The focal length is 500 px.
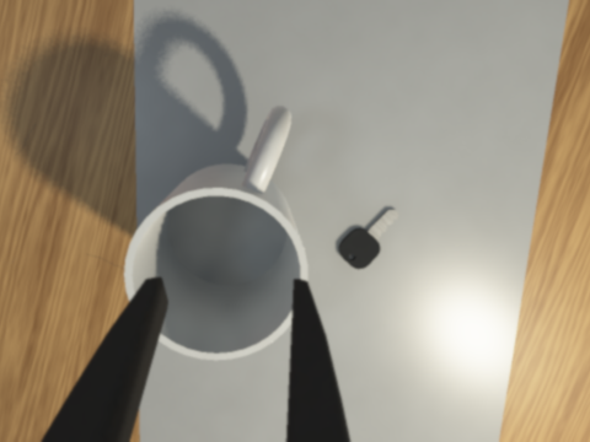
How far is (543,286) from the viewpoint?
30.7 cm

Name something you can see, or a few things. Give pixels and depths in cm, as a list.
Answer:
- key (365, 241): 28.7 cm
- mug (224, 254): 28.1 cm

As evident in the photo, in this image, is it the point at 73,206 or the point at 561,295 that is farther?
the point at 561,295

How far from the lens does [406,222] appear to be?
0.29 metres

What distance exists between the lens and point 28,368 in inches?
11.47

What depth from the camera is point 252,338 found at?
213mm

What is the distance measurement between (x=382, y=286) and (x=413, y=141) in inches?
3.44

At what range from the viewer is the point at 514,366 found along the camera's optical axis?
0.32 meters

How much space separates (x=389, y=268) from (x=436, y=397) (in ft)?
0.31

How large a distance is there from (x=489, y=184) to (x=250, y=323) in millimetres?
163

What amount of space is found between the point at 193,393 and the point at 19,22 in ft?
0.73

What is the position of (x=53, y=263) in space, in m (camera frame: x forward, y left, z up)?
(0.279, 0.133, -0.023)

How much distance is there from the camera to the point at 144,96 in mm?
263

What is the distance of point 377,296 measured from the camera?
29.9cm

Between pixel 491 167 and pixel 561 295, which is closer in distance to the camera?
pixel 491 167

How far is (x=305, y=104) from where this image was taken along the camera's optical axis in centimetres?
27.1

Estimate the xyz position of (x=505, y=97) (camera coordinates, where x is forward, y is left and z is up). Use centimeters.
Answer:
(27.9, -12.0, 7.0)
